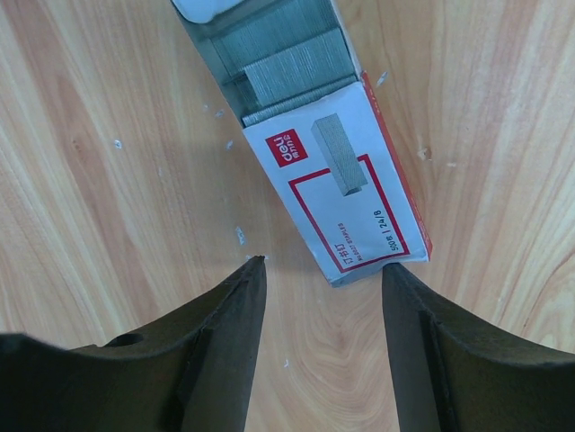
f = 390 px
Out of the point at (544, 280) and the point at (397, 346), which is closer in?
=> the point at (397, 346)
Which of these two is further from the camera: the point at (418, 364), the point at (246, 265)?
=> the point at (246, 265)
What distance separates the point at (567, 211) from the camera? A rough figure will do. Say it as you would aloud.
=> one hundred twenty-two millimetres
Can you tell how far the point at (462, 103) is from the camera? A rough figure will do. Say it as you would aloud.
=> one hundred eleven millimetres
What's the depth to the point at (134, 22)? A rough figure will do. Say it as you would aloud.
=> one hundred eighteen millimetres
